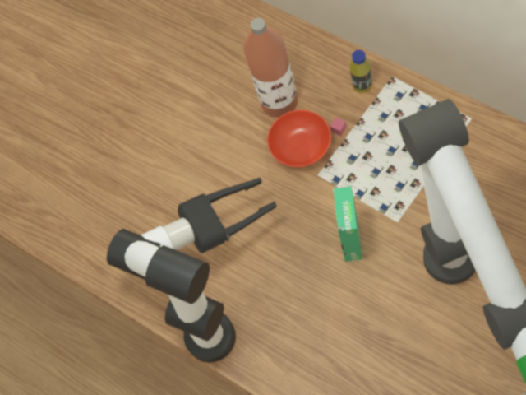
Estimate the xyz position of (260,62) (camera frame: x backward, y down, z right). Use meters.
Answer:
(-2.119, -0.281, -0.004)

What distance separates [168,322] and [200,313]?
3.31 inches

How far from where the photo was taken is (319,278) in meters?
2.148

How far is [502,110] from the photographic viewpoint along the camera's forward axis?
2702 mm

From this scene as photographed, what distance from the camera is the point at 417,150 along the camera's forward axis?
173.2 centimetres

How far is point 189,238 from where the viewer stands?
6.746 feet

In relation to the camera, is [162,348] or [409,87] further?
[162,348]

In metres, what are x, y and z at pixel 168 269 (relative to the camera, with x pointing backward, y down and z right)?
(-1.790, 0.127, -0.168)

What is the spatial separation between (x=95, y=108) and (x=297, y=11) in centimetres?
77.1

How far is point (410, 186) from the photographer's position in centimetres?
220.4

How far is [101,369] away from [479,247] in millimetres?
1502

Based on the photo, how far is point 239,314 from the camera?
214.1 centimetres

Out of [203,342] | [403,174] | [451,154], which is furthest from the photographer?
[403,174]

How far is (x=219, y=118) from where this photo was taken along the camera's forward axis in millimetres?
2350

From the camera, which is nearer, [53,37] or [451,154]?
[451,154]

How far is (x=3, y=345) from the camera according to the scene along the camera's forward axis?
3.016 meters

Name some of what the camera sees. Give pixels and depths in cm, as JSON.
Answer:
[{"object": "bowl", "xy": [299, 138], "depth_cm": 229.1}, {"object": "bottle", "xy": [361, 72], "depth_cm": 224.0}]

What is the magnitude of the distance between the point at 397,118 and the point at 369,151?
102mm
